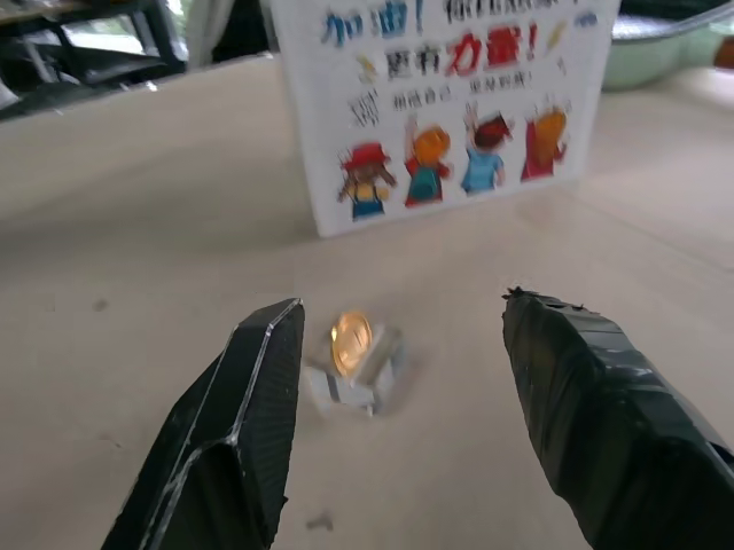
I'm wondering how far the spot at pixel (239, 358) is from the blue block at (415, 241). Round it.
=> I can't see the blue block here.
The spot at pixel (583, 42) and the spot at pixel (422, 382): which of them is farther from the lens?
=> The spot at pixel (583, 42).
